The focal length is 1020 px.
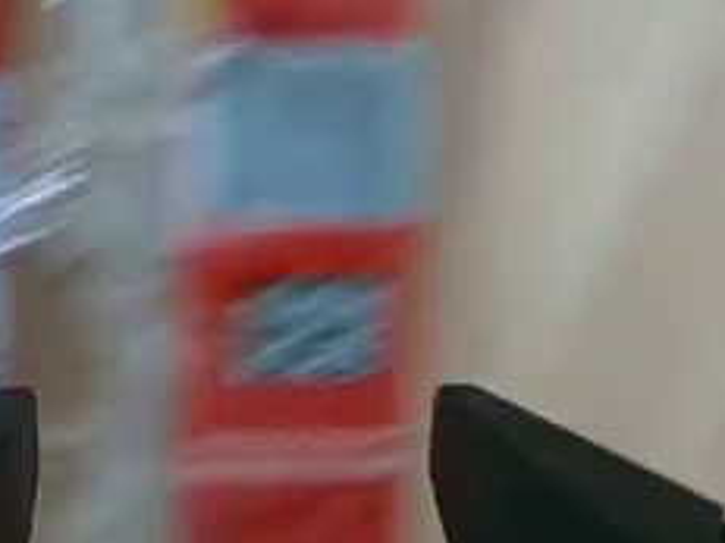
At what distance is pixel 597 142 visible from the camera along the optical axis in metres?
0.192

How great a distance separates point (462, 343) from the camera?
191 mm

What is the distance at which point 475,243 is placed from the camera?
0.188m

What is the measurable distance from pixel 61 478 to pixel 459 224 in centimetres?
8.5

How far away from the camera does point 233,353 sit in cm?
14.3

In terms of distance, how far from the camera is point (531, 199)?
0.190 meters

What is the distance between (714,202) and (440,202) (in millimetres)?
52

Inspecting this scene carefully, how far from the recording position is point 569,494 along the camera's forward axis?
85 mm

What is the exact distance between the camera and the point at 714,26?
0.638 ft

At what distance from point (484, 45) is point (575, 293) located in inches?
1.90

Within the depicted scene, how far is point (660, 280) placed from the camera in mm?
201

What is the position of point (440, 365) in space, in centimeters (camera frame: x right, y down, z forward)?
(1.3, 1.7, 19.1)

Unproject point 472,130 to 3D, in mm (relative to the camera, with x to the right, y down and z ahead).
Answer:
(18, -25, 184)

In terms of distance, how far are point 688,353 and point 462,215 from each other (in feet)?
0.171
